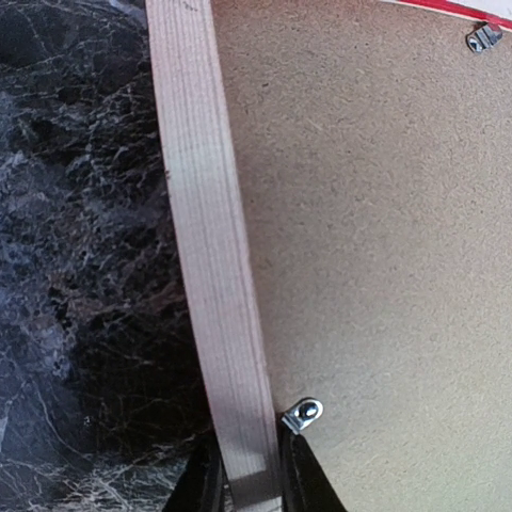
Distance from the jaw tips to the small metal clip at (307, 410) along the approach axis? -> The approach depth from the fingertips to the small metal clip at (307, 410) is about 1.4 cm.
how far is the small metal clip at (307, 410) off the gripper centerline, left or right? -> I need to move sideways to line up with the small metal clip at (307, 410), and the move is 1.7 cm right.
